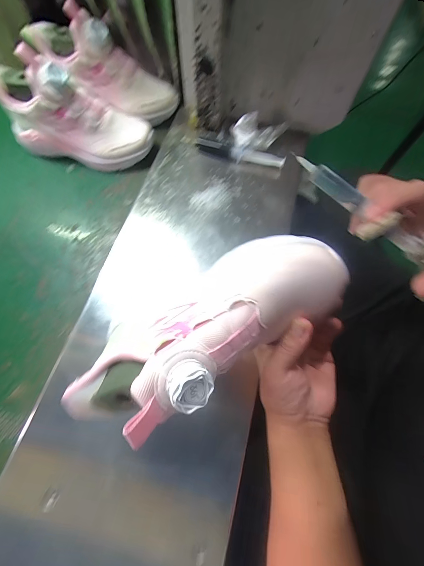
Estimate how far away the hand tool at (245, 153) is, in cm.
41.3
